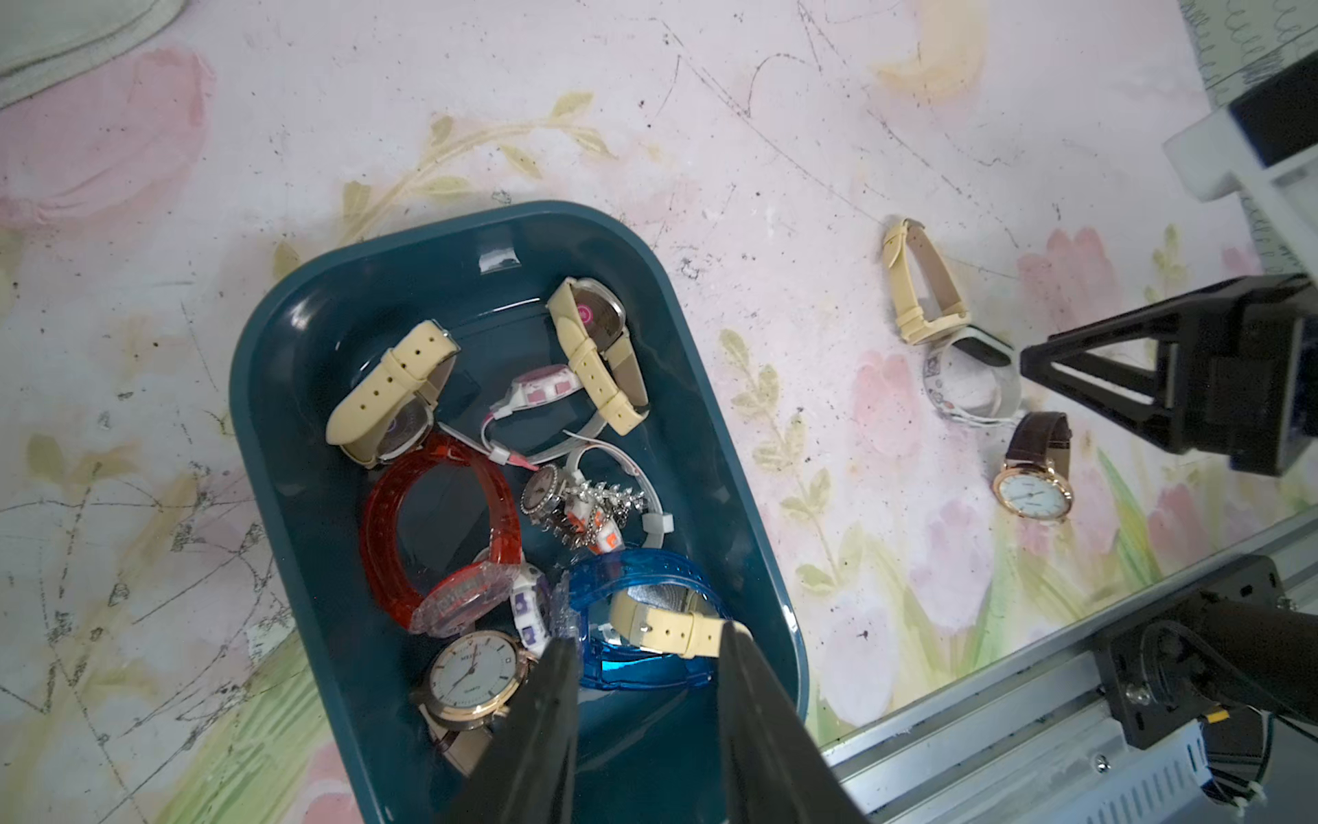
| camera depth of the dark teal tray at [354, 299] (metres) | 0.186 |
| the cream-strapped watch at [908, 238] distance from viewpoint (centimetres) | 31.8 |
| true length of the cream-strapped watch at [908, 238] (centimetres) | 7.3 |
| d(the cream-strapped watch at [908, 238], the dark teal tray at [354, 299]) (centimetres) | 33.2 |
